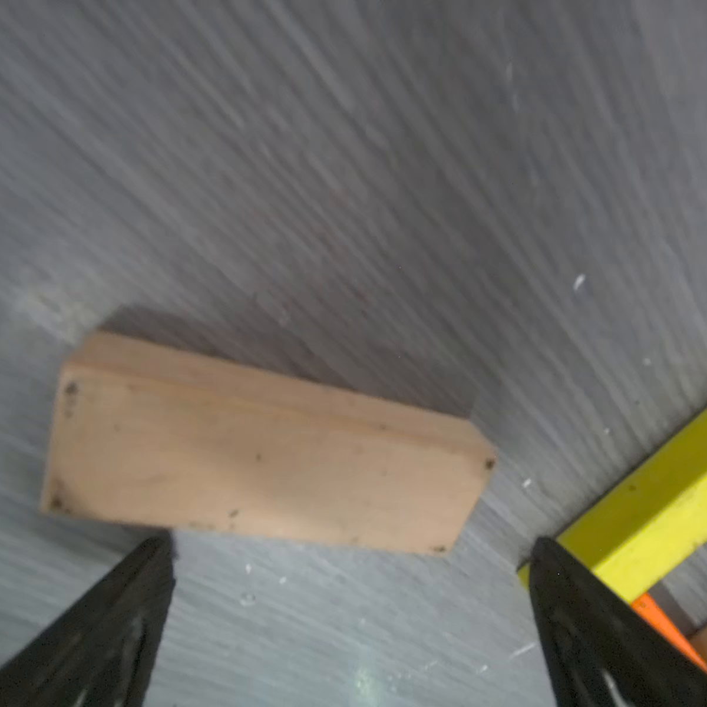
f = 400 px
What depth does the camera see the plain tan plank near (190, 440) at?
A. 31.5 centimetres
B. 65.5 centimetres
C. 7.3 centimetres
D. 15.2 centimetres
C.

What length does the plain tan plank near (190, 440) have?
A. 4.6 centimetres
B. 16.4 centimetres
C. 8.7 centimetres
C.

